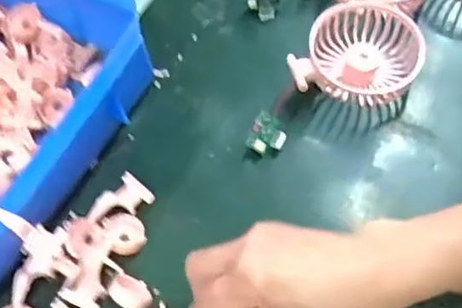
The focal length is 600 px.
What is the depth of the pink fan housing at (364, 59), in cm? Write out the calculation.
Edges: (287, 56), (425, 56)
Actual size ≈ 11.4 cm
Size in the image = 425 - 287 = 138 px
Depth = focal length × actual size / size in the image = 600 × 11.4 / 138 = 49.6 cm
